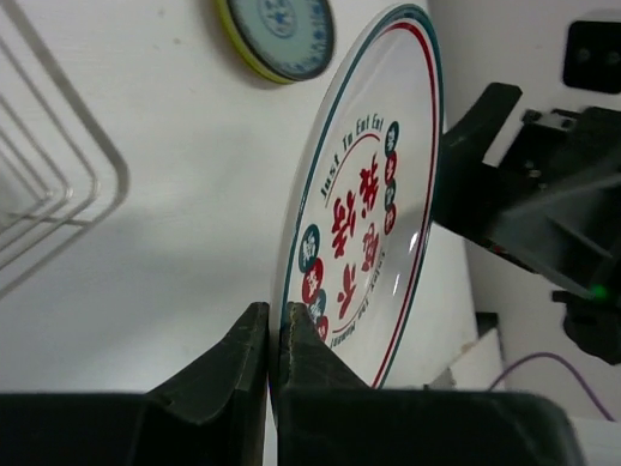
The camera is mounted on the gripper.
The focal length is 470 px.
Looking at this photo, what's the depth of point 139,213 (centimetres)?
The depth is 38.0 cm.

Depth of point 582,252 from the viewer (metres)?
About 0.231 m from the camera.

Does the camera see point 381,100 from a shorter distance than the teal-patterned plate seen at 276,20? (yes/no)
yes

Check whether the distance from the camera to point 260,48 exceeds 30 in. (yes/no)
no

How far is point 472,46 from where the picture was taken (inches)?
About 32.0 in.

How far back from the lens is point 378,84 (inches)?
Somewhere near 6.6 in.

